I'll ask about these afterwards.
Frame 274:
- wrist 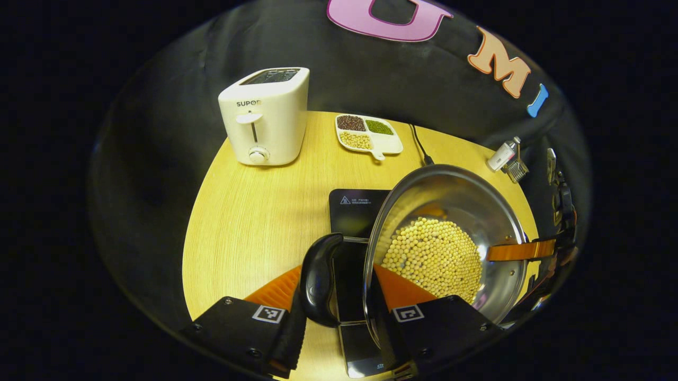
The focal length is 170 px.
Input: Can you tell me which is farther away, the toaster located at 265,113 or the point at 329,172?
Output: point at 329,172
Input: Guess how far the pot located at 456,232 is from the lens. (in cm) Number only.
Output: 22
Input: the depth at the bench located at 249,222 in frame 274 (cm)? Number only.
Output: 23
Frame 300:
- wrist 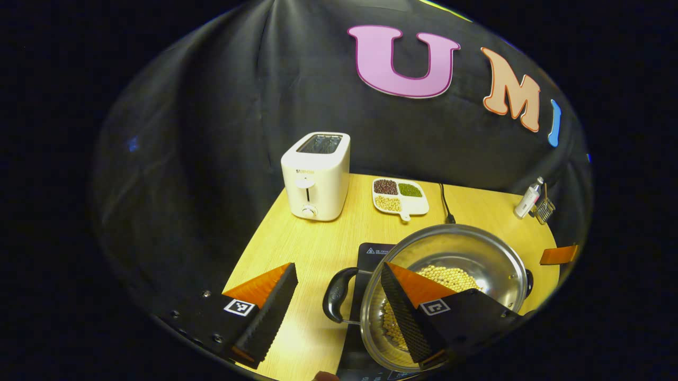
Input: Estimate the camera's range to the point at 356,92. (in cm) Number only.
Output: 44
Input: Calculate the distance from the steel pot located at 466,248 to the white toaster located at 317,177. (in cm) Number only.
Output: 31
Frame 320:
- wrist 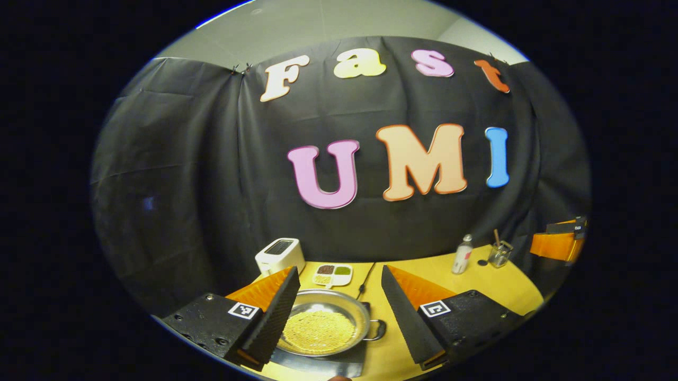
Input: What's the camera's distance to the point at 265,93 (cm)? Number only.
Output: 70
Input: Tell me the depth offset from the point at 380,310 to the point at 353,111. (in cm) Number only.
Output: 20
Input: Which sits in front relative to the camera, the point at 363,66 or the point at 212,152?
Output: point at 363,66
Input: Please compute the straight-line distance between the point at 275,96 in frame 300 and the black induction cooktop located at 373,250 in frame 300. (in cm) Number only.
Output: 61
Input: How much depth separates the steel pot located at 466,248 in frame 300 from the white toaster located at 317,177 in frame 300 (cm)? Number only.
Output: 12
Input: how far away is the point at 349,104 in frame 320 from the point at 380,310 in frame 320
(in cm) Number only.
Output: 88
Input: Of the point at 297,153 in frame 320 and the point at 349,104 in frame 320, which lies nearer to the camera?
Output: point at 349,104 in frame 320
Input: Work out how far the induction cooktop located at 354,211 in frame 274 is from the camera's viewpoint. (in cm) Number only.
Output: 22
